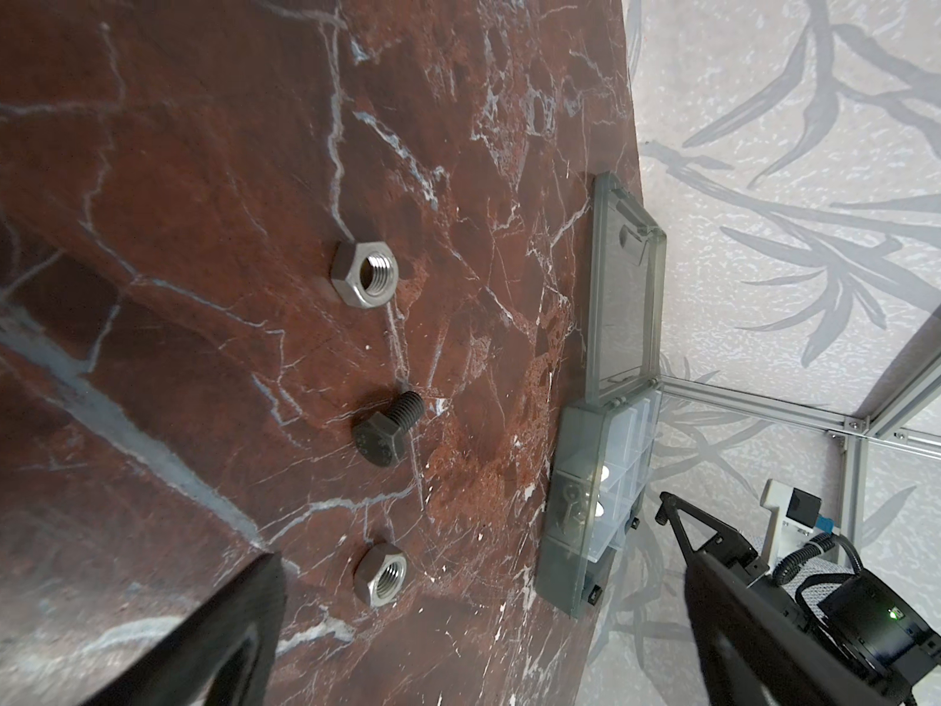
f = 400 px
Operator: Vertically in the image, from the nut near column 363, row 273 to the black hex-head metal screw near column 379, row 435: up or down?
Robot: down
Operator: So the gripper opens to 60 mm. Is the nut narrow enough for it? (Y/N)
Robot: Y
